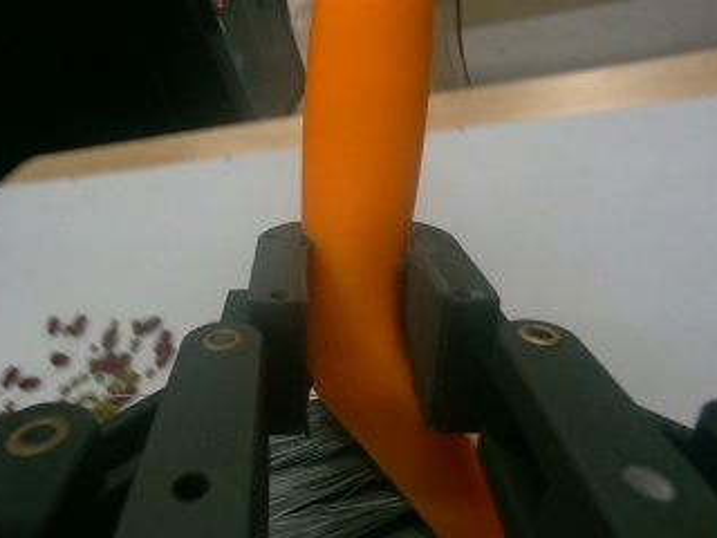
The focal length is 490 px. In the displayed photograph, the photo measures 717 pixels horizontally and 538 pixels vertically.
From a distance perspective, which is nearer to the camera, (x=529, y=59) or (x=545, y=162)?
(x=545, y=162)

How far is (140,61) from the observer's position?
51.91 inches

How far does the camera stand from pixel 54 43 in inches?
45.84

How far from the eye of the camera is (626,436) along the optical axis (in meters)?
0.06

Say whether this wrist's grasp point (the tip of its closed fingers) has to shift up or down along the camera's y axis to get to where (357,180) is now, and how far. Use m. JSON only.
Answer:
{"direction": "up", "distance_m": 0.022}

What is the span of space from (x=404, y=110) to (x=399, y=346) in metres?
0.04

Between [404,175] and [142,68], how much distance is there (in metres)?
1.50

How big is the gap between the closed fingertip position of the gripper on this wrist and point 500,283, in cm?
15.2

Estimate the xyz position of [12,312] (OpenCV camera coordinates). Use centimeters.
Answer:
(-25.8, 3.3, 33.9)

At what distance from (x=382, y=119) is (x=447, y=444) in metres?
0.06

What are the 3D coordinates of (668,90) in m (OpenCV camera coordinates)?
(0.215, -0.124, 0.357)

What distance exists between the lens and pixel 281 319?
74 mm

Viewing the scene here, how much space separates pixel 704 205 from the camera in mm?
252

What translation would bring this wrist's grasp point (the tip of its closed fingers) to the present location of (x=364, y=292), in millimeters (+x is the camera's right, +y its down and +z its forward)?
(2, -2, -20)

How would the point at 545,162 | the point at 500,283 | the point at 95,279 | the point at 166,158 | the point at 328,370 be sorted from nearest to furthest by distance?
the point at 328,370 → the point at 500,283 → the point at 545,162 → the point at 95,279 → the point at 166,158

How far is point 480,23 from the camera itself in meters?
1.35

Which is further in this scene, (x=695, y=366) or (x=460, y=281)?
(x=695, y=366)

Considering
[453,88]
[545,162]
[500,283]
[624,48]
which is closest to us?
[500,283]

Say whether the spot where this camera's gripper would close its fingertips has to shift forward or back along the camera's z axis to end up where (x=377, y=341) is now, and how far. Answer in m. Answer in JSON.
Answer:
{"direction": "back", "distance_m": 0.020}

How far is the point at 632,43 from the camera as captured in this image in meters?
1.30

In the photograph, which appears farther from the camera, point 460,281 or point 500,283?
point 500,283

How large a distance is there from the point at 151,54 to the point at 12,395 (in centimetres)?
131.8

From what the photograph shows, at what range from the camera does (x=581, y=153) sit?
0.31 metres

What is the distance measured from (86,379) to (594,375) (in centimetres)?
28.1

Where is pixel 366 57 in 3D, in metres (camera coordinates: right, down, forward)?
(0.001, -0.037, 0.084)

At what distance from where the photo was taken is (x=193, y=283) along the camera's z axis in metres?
0.31

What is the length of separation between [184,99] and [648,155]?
1.42 m
